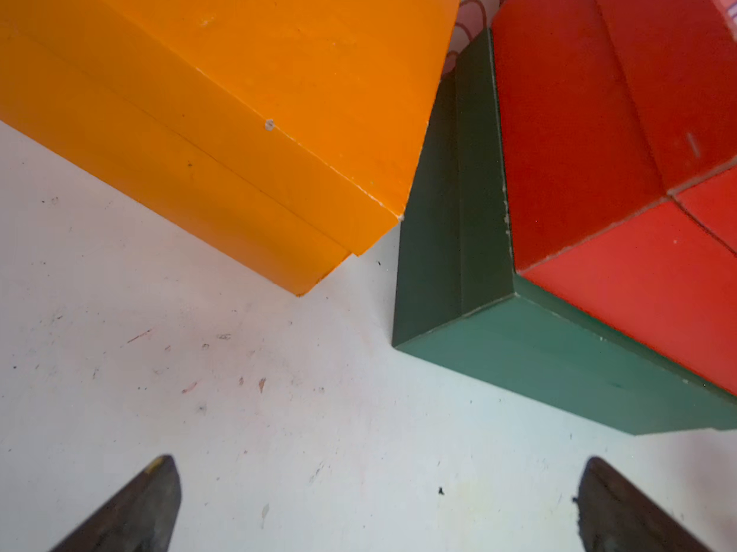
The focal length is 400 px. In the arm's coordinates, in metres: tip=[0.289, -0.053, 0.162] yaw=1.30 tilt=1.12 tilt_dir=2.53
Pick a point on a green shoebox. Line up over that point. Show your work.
Green shoebox: pixel (478, 320)
Going straight down, the gripper lands at: (200, 497)
Offset right in the picture ≈ 0.120 m
Offset up in the picture ≈ 0.086 m
Picture right, in the arm's axes = (cos(yaw), sin(yaw)) = (cos(1.30), sin(1.30)) = (0.267, 0.964)
Picture up, in the arm's axes = (-sin(yaw), cos(yaw)) = (-0.964, 0.267)
Move = offset right × picture right + offset up × picture up = 0.120 × (0.267, 0.964) + 0.086 × (-0.964, 0.267) = (-0.051, 0.139) m
Goal = tip + move = (0.289, -0.053) + (-0.051, 0.139) = (0.238, 0.086) m
Length of the move = √((-0.051)² + 0.139²) = 0.148 m
Lined up to begin with (within 0.02 m)? 0.148 ≥ 0.02, so no
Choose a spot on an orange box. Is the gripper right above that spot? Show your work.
Orange box: pixel (213, 51)
Going straight down, the gripper lands at: (200, 497)
Offset right in the picture ≈ -0.058 m, ignoring height (the point only appears right of the landing spot because of the viewpoint)
Offset up in the picture ≈ 0.146 m
Picture right, in the arm's axes = (cos(yaw), sin(yaw)) = (cos(1.30), sin(1.30)) = (0.267, 0.964)
Picture up, in the arm's axes = (-sin(yaw), cos(yaw)) = (-0.964, 0.267)
Move = offset right × picture right + offset up × picture up = -0.058 × (0.267, 0.964) + 0.146 × (-0.964, 0.267) = (-0.156, -0.017) m
Goal = tip + move = (0.289, -0.053) + (-0.156, -0.017) = (0.133, -0.070) m
Length of the move = √((-0.156)² + (-0.017)²) = 0.157 m
Lined up (within 0.02 m)? 0.157 ≥ 0.02, so no
